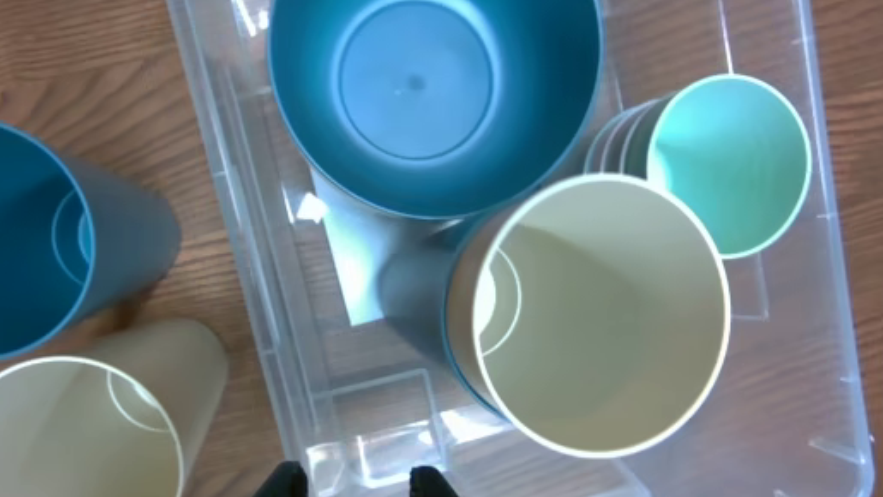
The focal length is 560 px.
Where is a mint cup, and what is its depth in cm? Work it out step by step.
Position in the image: (727, 156)
Edge pixels: (676, 95), (793, 218)
Size in the image = √((793 - 676)² + (218 - 95)²) = 170 px
True size ≈ 7.5 cm
Depth = focal length · true size / size in the image = 560 · 7.5 / 170 = 24.7 cm
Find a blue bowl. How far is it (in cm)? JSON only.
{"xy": [434, 74], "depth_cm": 33.8}
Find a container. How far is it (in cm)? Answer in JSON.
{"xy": [755, 482], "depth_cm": 30.9}
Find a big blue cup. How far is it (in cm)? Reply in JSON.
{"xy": [4, 239], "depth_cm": 29.5}
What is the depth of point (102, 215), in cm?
21.9
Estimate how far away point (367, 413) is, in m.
0.390
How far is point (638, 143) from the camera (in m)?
0.246
